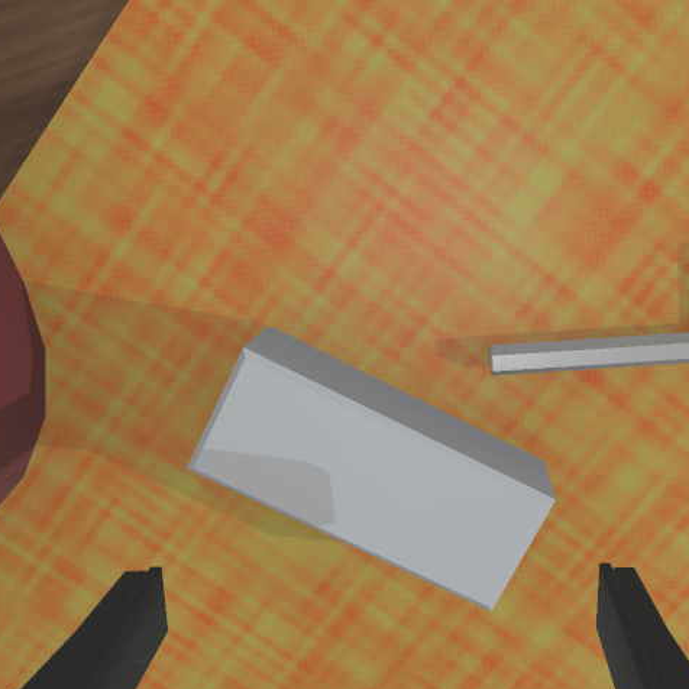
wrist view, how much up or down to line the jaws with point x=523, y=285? 4.2 cm up
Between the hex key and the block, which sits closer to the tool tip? the block
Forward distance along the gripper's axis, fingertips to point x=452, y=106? 5.0 cm
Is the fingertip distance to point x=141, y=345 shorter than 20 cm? yes
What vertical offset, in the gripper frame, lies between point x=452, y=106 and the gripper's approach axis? 7.8 cm up
